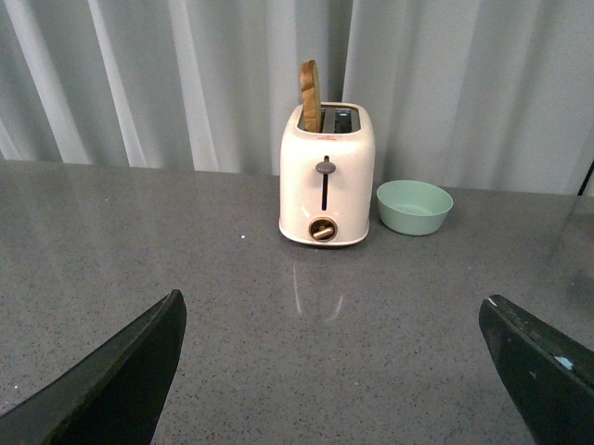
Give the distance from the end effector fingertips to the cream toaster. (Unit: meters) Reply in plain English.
Around 0.362 meters to the cream toaster.

